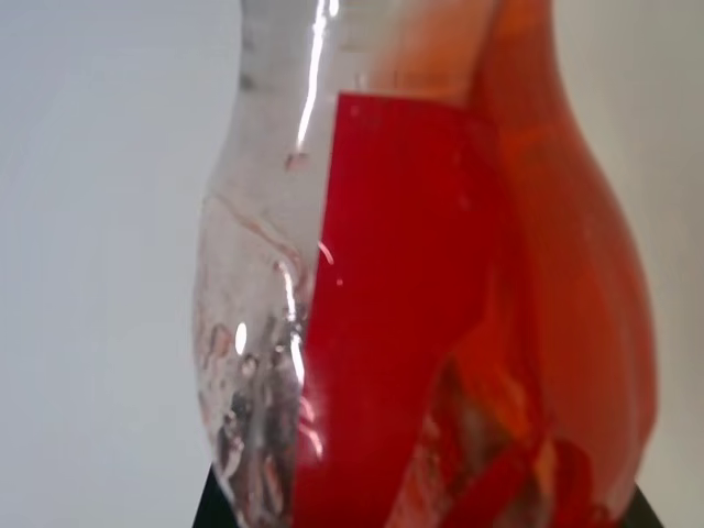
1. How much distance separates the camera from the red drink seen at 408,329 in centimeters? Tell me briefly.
15.8 cm, roughly.
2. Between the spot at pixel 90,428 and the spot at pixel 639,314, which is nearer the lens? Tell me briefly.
The spot at pixel 639,314, it seems.
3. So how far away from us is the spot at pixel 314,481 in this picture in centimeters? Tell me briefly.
6.0 cm from the camera.
